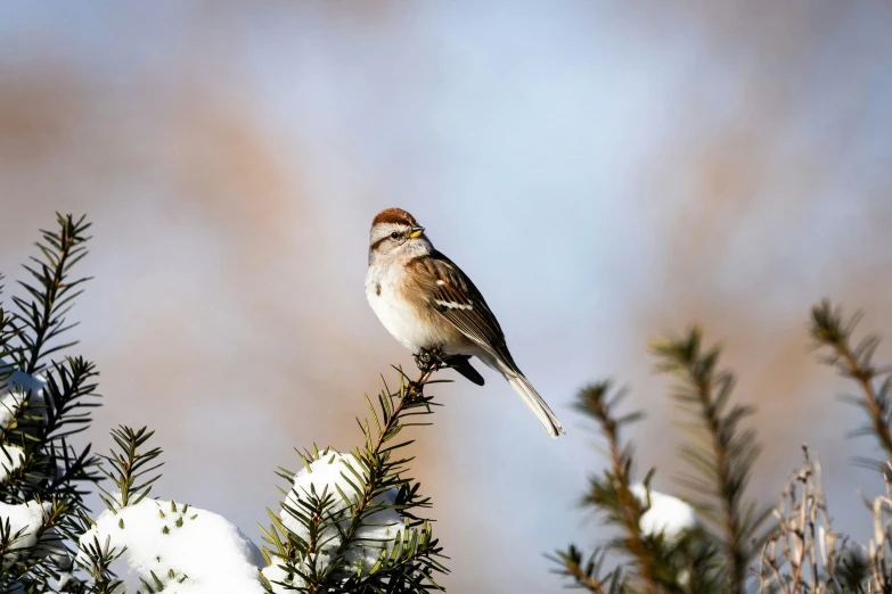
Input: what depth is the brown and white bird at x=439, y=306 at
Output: 0.580m
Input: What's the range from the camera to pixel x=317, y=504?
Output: 0.322m
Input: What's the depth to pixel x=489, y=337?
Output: 0.583m
